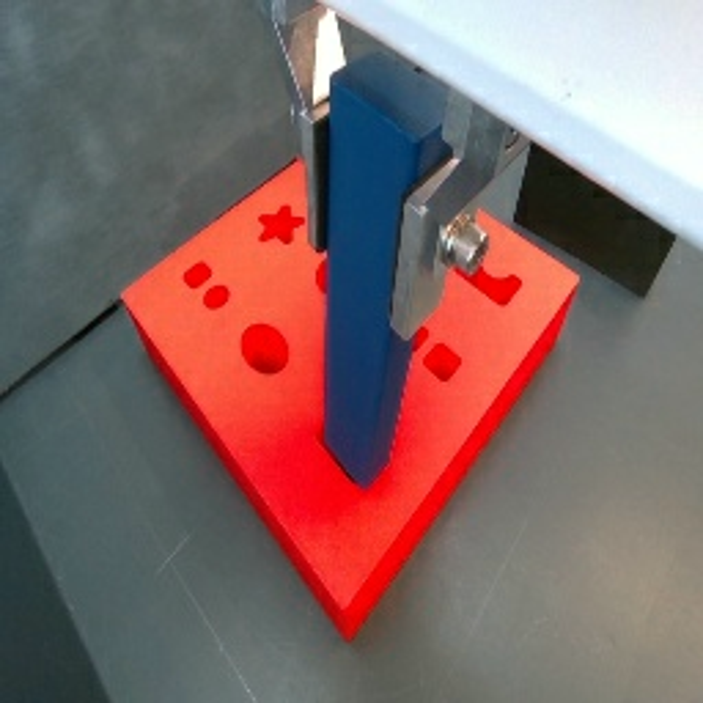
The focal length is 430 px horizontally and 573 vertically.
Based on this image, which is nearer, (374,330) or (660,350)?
(374,330)

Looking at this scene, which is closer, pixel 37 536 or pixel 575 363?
pixel 37 536

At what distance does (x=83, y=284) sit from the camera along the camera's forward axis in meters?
0.353

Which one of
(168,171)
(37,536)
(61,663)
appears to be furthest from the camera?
(168,171)

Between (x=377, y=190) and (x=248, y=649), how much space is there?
0.202m

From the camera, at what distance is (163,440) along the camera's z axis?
0.997ft

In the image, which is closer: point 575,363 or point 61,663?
point 61,663

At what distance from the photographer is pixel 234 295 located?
0.299 metres

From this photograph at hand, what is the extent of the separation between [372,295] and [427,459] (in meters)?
0.104

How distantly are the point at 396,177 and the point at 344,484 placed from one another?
0.139 m

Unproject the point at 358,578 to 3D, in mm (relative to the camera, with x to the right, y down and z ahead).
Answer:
(7, 80, 205)

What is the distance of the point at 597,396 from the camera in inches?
12.02

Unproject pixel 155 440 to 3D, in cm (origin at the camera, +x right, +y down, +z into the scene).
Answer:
(-13.3, 4.6, 30.4)

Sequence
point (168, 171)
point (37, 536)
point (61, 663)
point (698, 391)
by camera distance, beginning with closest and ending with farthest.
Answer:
point (61, 663) → point (37, 536) → point (698, 391) → point (168, 171)

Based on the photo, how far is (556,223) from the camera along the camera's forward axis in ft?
1.228

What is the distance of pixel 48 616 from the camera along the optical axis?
0.235 m

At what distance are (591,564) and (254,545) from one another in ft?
0.661

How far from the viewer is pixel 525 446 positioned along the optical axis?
28.9 centimetres

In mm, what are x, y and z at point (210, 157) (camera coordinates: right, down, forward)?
(-127, -141, 408)

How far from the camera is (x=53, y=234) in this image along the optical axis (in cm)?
34.3

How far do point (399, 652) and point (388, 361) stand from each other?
136 millimetres

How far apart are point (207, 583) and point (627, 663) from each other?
234 millimetres

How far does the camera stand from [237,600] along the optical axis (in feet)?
0.818
